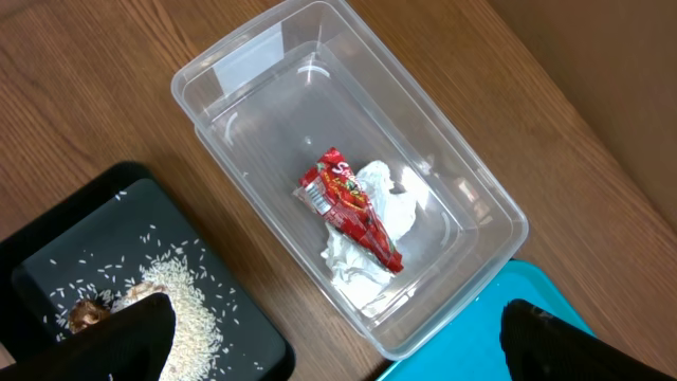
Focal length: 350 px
What about the red wrapper at 330,191, within 100 millimeters of the jaw tips? Return a boolean.
False
I need the distance from the fingertips to the black tray at 90,231.
The gap between the jaw tips and the black tray at 90,231 is about 371 millimeters.
